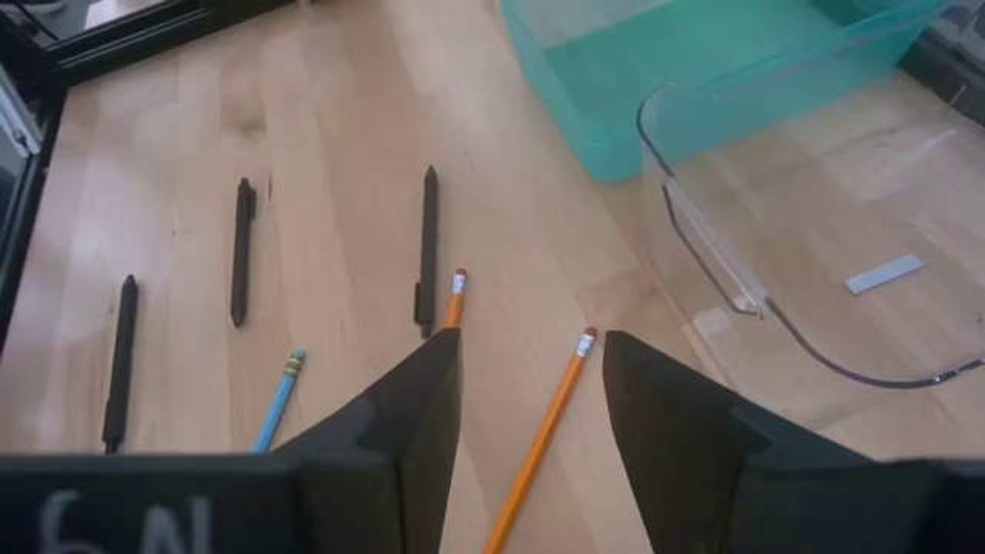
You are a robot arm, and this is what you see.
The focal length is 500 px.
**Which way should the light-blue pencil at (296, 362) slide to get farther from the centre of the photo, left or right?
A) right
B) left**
B

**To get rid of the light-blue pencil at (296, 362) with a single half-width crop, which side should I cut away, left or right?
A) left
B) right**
A

